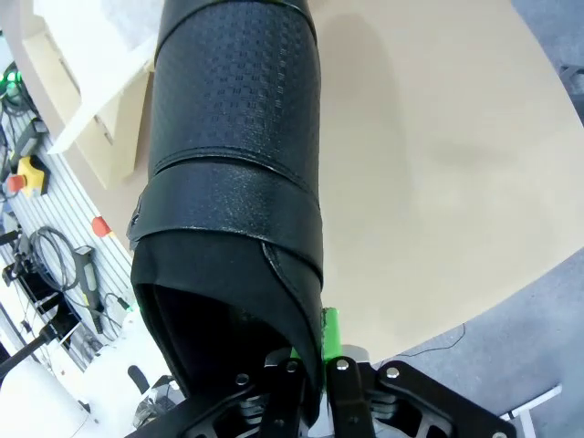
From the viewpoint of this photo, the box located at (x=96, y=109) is 24.8 cm away.
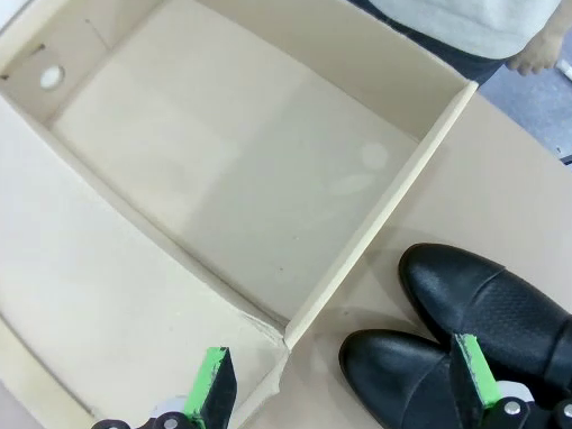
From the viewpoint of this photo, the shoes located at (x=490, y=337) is 27.1 cm away.
